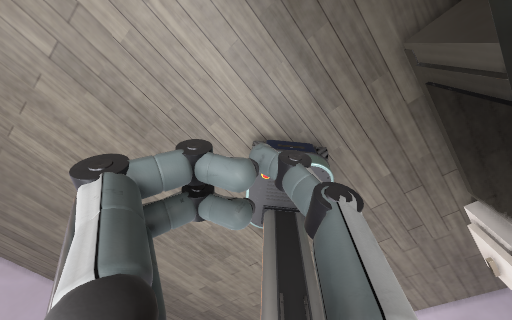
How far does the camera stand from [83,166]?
0.069 metres

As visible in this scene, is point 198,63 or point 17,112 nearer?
point 198,63

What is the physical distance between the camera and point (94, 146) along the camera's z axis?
122.5 centimetres

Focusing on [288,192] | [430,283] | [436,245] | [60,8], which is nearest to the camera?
[288,192]

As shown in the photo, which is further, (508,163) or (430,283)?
(430,283)

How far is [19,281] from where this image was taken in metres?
1.904

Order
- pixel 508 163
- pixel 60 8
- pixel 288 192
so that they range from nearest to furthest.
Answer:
1. pixel 288 192
2. pixel 508 163
3. pixel 60 8

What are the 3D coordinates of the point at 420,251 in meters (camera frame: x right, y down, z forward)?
(1.255, 0.698, 1.531)

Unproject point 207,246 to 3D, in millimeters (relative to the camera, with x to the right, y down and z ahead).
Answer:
(-398, 709, 1646)

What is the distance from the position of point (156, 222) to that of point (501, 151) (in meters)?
1.055

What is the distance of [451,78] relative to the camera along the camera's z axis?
0.694 m

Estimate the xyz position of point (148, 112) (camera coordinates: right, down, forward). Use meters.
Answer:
(-0.587, -0.259, 1.096)

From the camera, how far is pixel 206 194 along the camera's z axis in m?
0.097

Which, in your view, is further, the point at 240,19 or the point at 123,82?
the point at 123,82

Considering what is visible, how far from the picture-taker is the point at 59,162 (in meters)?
1.301

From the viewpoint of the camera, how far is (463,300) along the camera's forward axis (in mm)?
1807

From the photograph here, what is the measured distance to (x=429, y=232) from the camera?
1.427m

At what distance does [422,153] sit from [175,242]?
5.971ft

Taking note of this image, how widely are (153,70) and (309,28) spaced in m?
0.754

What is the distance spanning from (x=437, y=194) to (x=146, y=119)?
71.20 inches

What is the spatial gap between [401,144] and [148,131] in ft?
4.667

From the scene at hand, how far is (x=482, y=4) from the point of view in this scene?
661mm

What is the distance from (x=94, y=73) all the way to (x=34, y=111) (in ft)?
1.579
